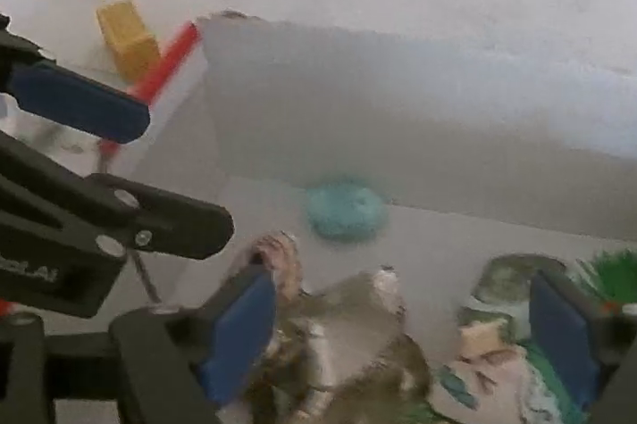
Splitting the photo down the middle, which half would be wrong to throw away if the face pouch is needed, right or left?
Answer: Right.
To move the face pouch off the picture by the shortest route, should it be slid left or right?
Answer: Right.
